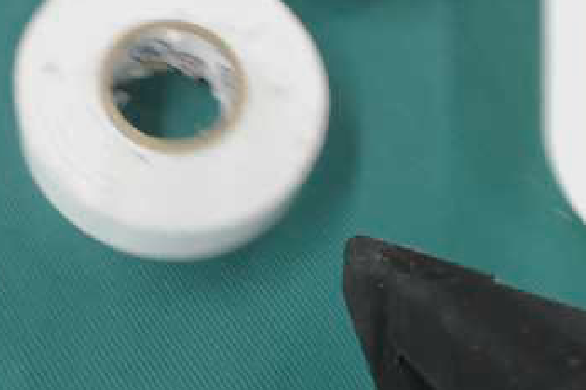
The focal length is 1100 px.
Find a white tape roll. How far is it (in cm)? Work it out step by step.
Location: (161, 198)
Edges: (17, 107), (326, 107)
Size in the image = 326 - 17 = 309 px
Actual size ≈ 7.5 cm
Depth = focal length × actual size / size in the image = 1100 × 7.5 / 309 = 26.7 cm
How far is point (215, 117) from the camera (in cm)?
28.4
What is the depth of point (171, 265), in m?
0.267
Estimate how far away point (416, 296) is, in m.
0.123
